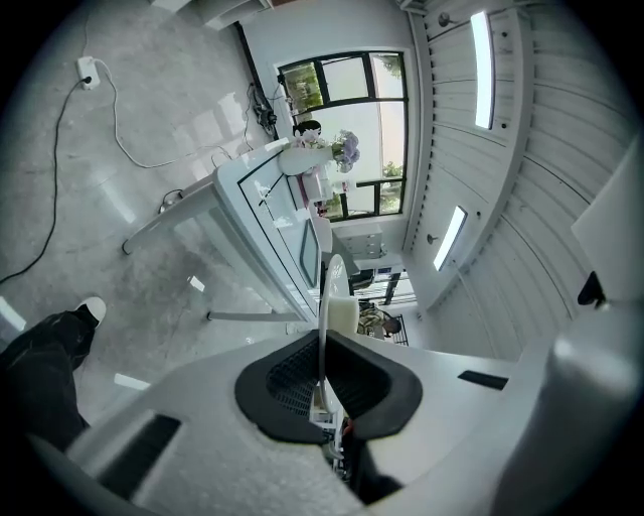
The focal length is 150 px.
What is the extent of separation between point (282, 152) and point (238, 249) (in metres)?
0.392

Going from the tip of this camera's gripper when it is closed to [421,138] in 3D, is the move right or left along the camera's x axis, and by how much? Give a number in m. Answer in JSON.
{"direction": "right", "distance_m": 1.864}

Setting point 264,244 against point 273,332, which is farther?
point 273,332

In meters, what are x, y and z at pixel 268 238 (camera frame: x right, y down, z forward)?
(-0.148, -0.047, 0.403)

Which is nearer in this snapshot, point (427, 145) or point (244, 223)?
point (244, 223)

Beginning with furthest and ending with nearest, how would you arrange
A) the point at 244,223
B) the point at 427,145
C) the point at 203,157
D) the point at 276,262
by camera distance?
1. the point at 427,145
2. the point at 203,157
3. the point at 276,262
4. the point at 244,223

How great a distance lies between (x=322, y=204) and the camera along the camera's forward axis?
3.366 meters

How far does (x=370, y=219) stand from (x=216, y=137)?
3.600 meters

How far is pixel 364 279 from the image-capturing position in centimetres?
477.9

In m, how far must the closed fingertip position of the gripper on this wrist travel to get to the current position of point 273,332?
1.918

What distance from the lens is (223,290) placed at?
1091 millimetres

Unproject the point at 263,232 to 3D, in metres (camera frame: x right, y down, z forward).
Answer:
(-0.154, -0.060, 0.379)

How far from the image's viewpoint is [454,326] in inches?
87.03

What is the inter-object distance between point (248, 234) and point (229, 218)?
0.189 ft

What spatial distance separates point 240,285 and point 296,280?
0.994 m

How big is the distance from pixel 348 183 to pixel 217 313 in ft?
9.288

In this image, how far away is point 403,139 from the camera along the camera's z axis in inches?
98.07

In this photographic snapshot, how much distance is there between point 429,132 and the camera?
199.8 centimetres

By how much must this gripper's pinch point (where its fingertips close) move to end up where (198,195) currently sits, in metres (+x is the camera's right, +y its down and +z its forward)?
(-0.298, -0.195, 0.176)

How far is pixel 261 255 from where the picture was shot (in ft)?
1.223

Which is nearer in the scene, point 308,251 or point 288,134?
point 308,251

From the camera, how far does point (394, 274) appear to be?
567.6 centimetres

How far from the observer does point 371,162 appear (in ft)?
9.608

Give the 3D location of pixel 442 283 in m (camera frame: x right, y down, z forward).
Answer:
(2.460, 0.583, 2.620)

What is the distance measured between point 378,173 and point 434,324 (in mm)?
3691

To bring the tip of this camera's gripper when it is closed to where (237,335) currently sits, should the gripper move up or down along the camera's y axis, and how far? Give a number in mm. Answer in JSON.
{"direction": "down", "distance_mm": 647}

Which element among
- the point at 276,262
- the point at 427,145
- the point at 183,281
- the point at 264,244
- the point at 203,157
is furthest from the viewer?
the point at 427,145
